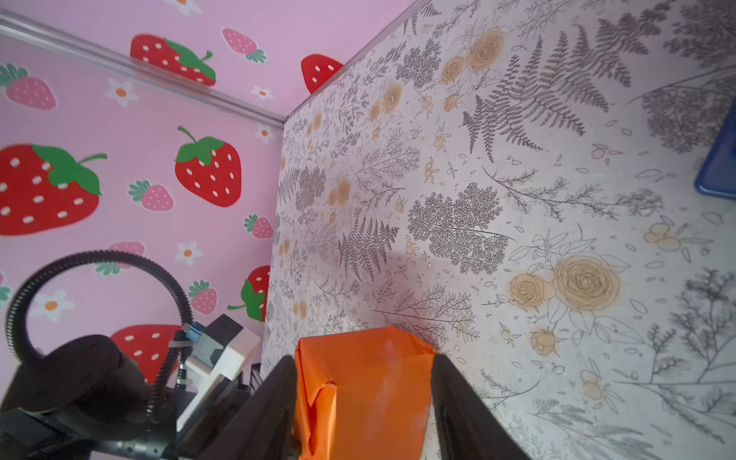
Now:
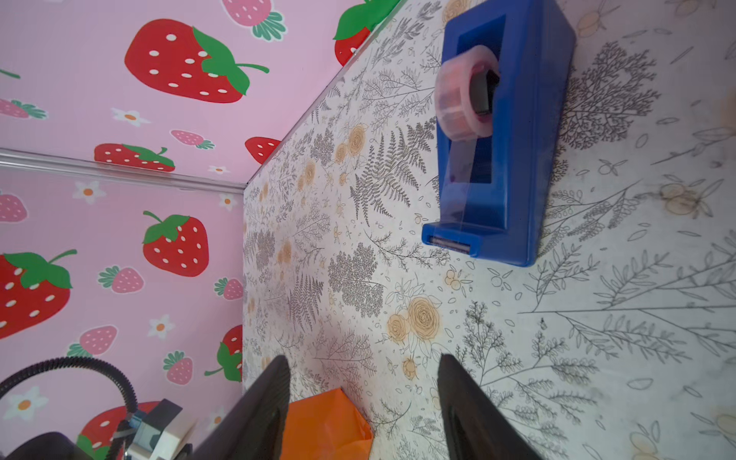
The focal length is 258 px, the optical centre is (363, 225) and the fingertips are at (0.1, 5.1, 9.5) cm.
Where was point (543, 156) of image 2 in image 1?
out of view
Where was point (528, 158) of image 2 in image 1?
out of view
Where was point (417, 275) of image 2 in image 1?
[582, 227]
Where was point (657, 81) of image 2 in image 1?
out of view
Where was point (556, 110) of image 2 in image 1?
out of view
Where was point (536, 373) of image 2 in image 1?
out of view
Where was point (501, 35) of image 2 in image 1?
out of view
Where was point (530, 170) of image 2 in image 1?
out of view
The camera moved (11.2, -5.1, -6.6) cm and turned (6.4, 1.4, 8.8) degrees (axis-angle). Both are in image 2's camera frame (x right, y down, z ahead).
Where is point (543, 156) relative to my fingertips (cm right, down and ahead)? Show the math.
Match in image 1: out of view, so can't triangulate
Depth by eye ≈ 16.7 cm
Right of the camera ≈ 11.7 cm
Down from the camera ≈ -4.1 cm
Offset = (right, down, depth) − fingertips = (11.7, -4.1, 16.7) − (0.1, 5.1, 9.5) = (11.6, -9.2, 7.2) cm
Between the fingers? no
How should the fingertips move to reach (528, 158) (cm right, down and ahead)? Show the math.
Match in image 1: out of view, so can't triangulate
Depth by eye ≈ 15.8 cm
Right of the camera ≈ 10.1 cm
Down from the camera ≈ -3.8 cm
Offset = (right, down, depth) − fingertips = (10.1, -3.8, 15.8) − (0.1, 5.1, 9.5) = (10.0, -8.9, 6.3) cm
Between the fingers? no
